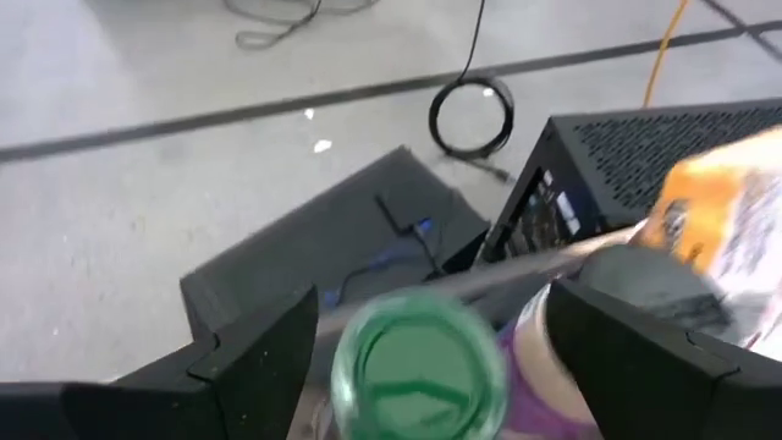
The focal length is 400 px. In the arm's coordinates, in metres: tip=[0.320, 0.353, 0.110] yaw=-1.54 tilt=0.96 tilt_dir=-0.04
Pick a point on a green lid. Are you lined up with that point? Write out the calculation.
Green lid: pixel (417, 366)
Where the gripper would land if lowered vertically: (430, 293)
Offset right in the picture ~ -0.005 m
Offset up in the picture ~ -0.021 m
Picture right, in the arm's axes = (cos(yaw), sin(yaw)) = (cos(-1.54), sin(-1.54)) = (0.031, -1.000)
Picture up, in the arm's axes = (-sin(yaw), cos(yaw)) = (1.000, 0.031)
Move = offset right * picture right + offset up * picture up = -0.005 * (0.031, -1.000) + (-0.021) * (1.000, 0.031) = (-0.021, 0.004) m
Goal = tip + move = (0.320, 0.353) + (-0.021, 0.004) = (0.299, 0.357) m
Distance to move = sqrt((-0.021)**2 + 0.004**2) = 0.021 m
Lined up (within 0.02 m)? 0.021 >= 0.02, so no
